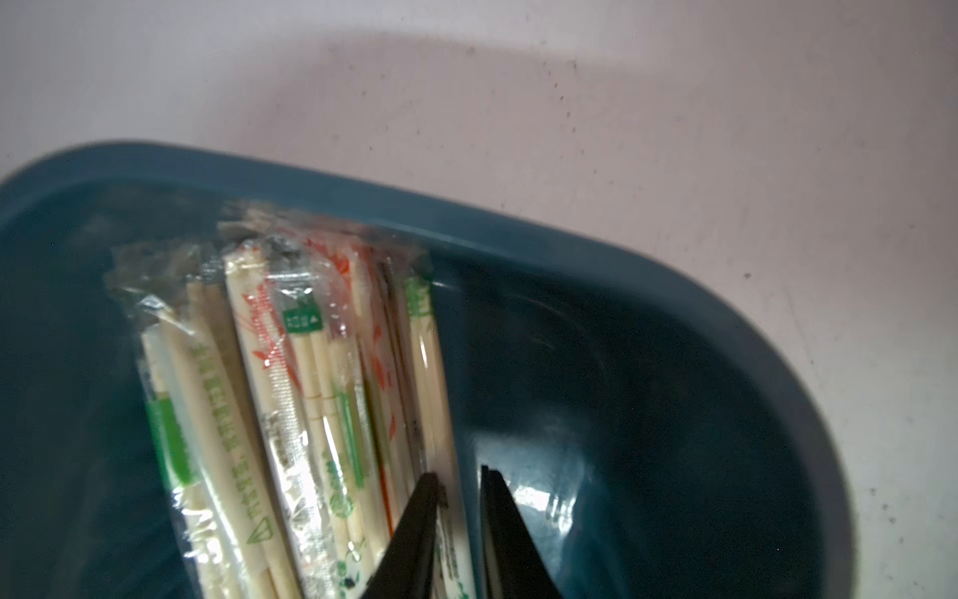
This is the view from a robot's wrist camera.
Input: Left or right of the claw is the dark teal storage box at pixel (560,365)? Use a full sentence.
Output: Compared with the jaws, the dark teal storage box is off to the right.
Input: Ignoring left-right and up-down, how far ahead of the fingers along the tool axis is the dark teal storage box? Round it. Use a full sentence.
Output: Only counting the approach direction, the dark teal storage box is forward of the fingertip plane by 3 cm.
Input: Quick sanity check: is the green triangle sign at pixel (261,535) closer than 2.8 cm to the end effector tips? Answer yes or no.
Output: No.
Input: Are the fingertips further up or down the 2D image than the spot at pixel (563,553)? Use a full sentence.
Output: In the 2D image, the fingertips appear further up.
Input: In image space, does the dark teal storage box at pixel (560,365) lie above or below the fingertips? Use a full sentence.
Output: In the picture, the dark teal storage box at pixel (560,365) is above the fingertips.
